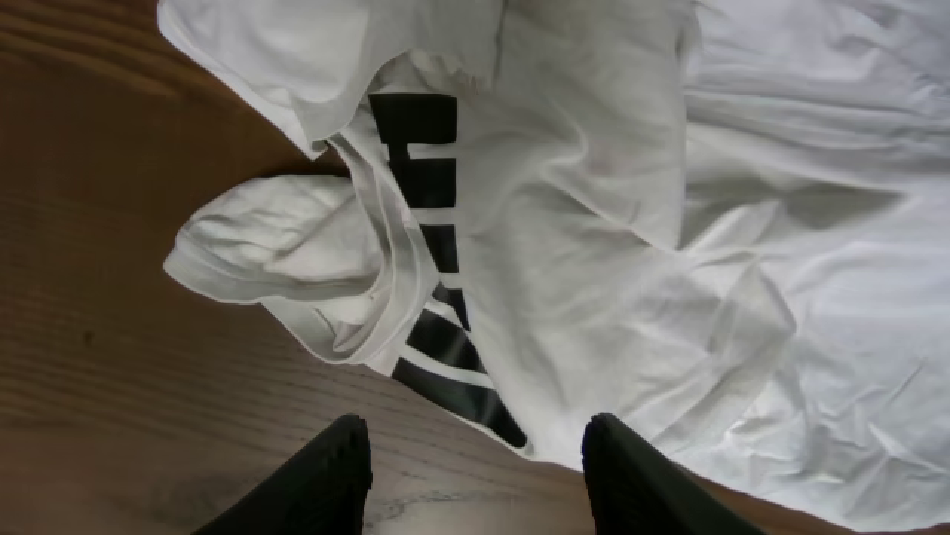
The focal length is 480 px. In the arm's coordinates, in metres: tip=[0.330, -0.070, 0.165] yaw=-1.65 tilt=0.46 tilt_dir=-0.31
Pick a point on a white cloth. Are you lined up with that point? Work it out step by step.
White cloth: pixel (701, 277)
Where the gripper would land: (442, 329)
Offset right in the image ≈ 0.140 m
Offset up in the image ≈ 0.028 m
Image right, in the arm's axes = (cos(yaw), sin(yaw)) = (cos(-1.65), sin(-1.65)) = (-0.079, -0.997)
Image up, in the arm's axes = (-sin(yaw), cos(yaw)) = (0.997, -0.079)
Move = offset right × image right + offset up × image up = 0.140 × (-0.079, -0.997) + 0.028 × (0.997, -0.079) = (0.017, -0.142) m
New position = tip + move = (0.330, -0.070) + (0.017, -0.142) = (0.347, -0.212) m
Distance to move = √(0.017² + (-0.142)²) = 0.143 m
Lined up (within 0.02 m)? 0.143 ≥ 0.02, so no
